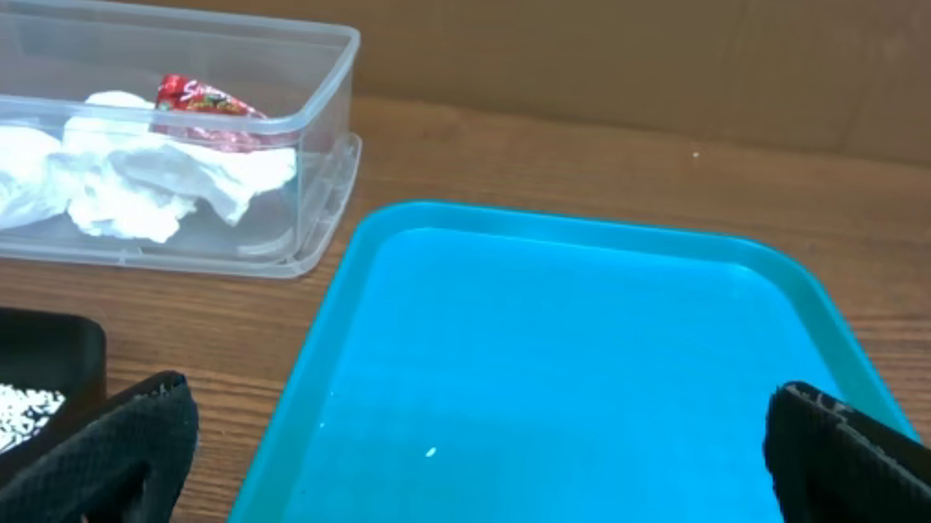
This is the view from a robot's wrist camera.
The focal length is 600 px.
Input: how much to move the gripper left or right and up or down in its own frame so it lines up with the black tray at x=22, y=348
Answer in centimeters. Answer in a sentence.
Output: The gripper should go 21.3 centimeters to the left and 11.2 centimeters down.
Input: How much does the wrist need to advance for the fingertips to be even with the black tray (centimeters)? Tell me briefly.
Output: Approx. 14.2 centimeters.
